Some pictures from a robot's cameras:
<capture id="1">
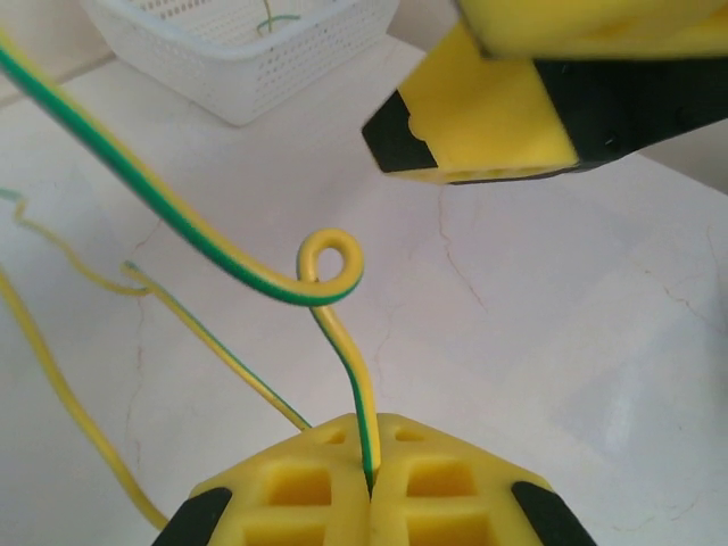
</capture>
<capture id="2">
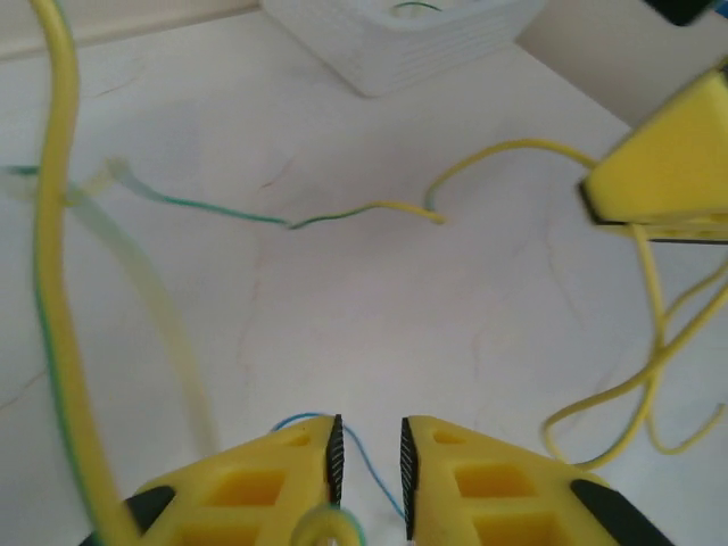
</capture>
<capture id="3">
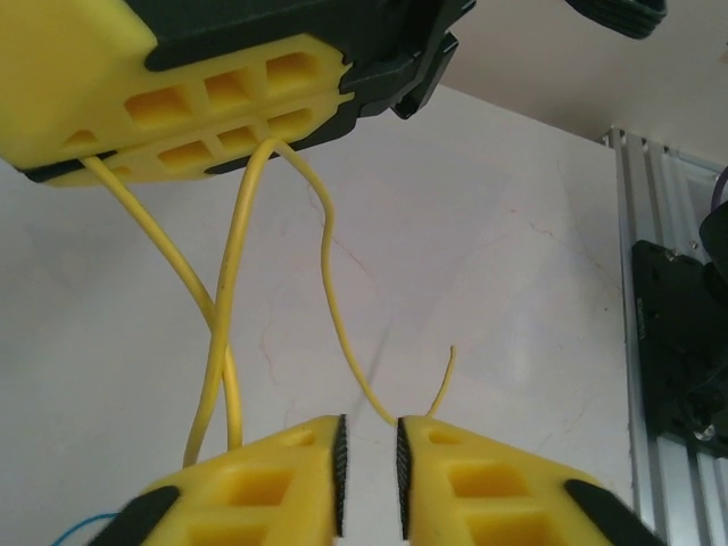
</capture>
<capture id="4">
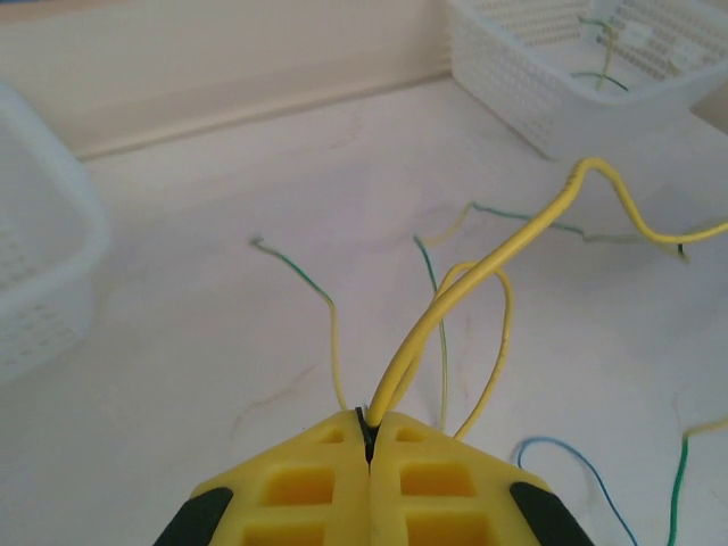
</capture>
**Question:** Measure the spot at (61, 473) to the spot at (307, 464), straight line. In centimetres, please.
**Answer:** 26.6 cm

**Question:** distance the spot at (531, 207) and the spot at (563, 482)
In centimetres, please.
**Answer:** 26.3 cm

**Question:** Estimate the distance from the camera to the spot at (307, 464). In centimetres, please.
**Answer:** 7.2 cm

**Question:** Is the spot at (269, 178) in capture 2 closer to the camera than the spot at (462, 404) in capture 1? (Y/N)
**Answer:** N

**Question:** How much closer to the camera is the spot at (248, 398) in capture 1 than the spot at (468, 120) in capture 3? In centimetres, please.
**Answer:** 21.7 cm

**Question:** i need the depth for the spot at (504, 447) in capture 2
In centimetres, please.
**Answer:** 7.4 cm

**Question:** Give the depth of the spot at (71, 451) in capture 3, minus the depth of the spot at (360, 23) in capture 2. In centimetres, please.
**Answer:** -13.9 cm

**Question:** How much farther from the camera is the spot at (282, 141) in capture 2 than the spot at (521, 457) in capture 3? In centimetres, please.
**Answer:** 33.5 cm

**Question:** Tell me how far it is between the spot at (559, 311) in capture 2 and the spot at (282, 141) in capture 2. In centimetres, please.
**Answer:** 28.2 cm

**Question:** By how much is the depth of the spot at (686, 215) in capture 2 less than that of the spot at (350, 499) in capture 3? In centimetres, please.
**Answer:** 14.0 cm

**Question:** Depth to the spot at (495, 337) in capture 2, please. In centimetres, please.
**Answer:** 34.1 cm

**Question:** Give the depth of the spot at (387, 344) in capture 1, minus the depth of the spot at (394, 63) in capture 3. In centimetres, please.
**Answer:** 23.9 cm

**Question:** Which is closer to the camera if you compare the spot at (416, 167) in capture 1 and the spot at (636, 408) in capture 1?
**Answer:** the spot at (416, 167) in capture 1

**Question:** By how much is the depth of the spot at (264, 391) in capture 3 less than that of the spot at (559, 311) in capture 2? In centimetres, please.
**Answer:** 8.6 cm

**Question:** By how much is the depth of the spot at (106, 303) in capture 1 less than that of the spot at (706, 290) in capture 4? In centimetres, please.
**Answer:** 8.7 cm

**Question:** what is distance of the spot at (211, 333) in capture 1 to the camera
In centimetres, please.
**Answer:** 32.2 cm

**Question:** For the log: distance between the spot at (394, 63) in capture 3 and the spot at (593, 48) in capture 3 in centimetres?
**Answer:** 54.3 cm

